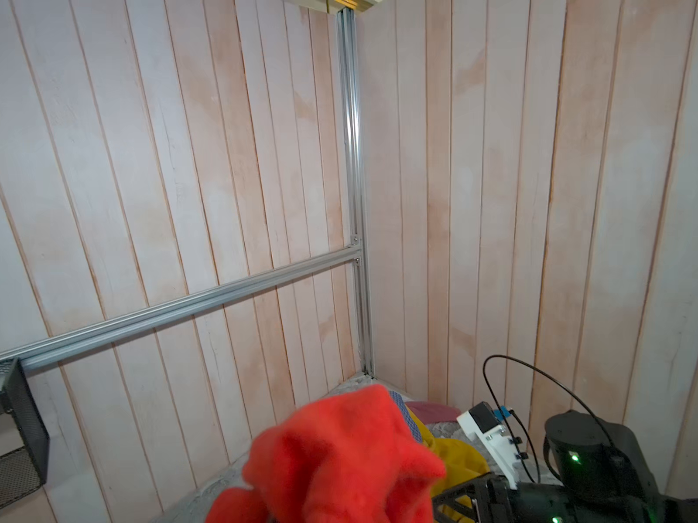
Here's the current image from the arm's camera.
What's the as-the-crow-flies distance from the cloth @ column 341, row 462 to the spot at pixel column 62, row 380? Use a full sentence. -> The distance of the cloth @ column 341, row 462 from the spot at pixel column 62, row 380 is about 60.5 centimetres.
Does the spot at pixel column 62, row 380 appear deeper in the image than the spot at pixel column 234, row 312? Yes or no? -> No.
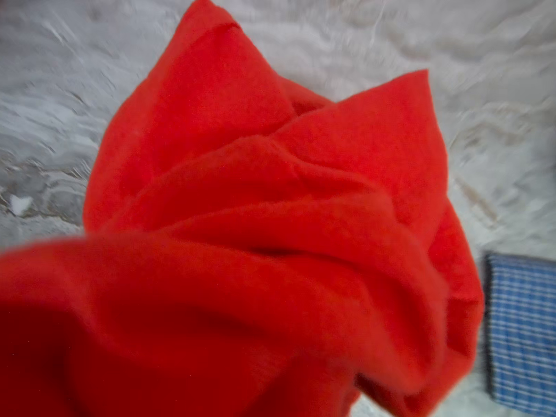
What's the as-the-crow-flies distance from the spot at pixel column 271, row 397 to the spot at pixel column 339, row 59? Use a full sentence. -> The distance of the spot at pixel column 271, row 397 from the spot at pixel column 339, row 59 is about 26.9 centimetres.
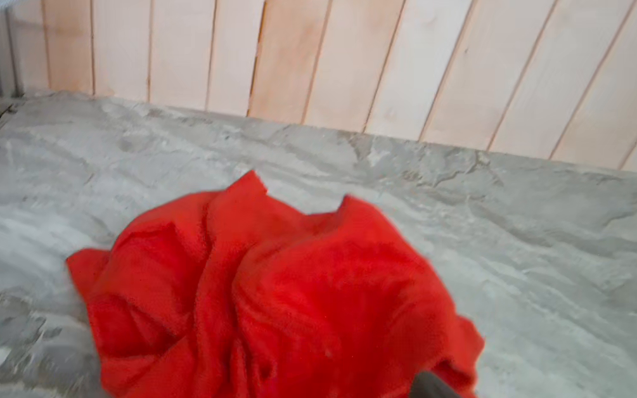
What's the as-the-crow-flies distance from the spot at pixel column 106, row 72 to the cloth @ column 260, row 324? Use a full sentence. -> The distance of the spot at pixel column 106, row 72 from the cloth @ column 260, row 324 is about 38.8 centimetres.
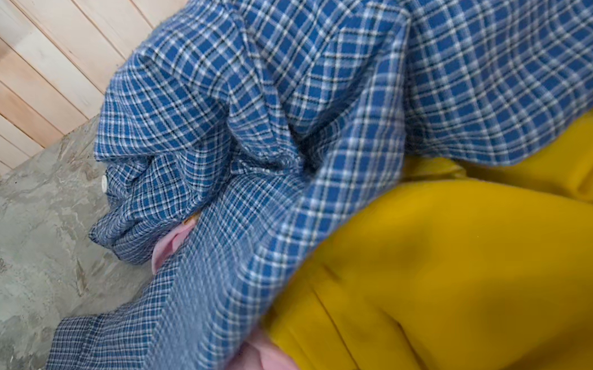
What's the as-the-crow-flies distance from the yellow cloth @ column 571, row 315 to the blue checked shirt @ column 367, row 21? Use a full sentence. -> The distance of the yellow cloth @ column 571, row 315 from the blue checked shirt @ column 367, row 21 is about 9.6 centimetres.
